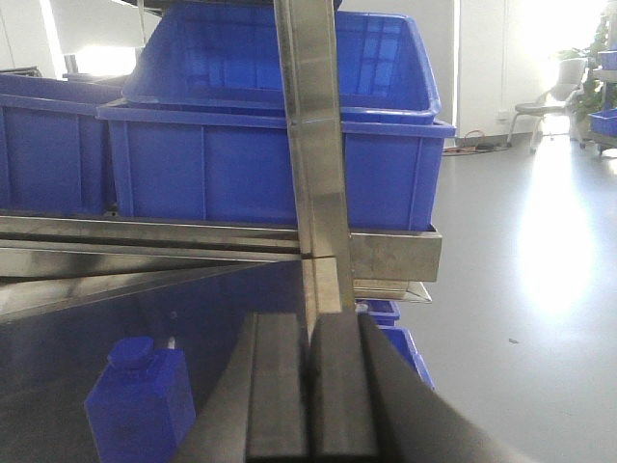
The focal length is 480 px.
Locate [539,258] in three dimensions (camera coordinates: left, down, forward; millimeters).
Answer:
(-1009, 191, 2124)

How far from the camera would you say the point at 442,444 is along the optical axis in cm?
6.8

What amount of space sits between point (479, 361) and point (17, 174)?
1.329 metres

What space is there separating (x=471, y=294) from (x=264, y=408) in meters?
1.930

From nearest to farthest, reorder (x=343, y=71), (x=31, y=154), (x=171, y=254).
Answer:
(x=171, y=254)
(x=31, y=154)
(x=343, y=71)

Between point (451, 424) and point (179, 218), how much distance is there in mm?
625

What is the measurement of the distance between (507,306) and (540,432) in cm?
64.4

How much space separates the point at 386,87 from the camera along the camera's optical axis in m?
0.915

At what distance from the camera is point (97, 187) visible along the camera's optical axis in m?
0.711

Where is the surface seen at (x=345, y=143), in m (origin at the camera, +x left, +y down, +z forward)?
(-0.045, -0.095, 0.621)

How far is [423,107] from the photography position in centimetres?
67.7

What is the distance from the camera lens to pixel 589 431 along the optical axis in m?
1.173

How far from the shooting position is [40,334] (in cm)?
47.5

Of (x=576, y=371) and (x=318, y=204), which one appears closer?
(x=318, y=204)

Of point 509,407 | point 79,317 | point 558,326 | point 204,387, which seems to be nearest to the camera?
point 204,387

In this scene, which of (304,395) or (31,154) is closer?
(304,395)

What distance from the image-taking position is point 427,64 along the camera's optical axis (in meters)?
0.718

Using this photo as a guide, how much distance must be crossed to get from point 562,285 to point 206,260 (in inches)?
67.21

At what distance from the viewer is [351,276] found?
608 mm

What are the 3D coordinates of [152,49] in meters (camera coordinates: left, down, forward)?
(0.241, -0.254, 0.730)

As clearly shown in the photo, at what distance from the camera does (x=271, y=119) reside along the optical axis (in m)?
0.611

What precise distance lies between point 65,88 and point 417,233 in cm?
69.6

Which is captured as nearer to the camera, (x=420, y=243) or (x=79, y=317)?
(x=79, y=317)
